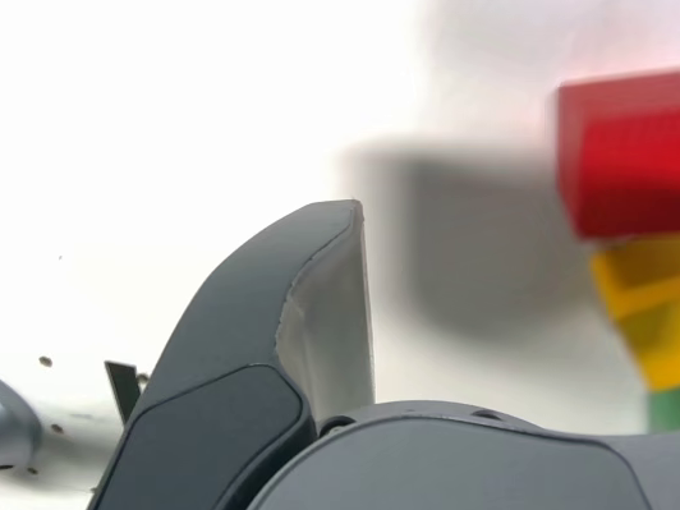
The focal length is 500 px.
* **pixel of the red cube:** (x=644, y=152)
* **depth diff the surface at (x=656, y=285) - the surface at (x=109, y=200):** -2.6 in
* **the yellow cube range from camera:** 6.5 in
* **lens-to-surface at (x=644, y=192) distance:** 5.7 in
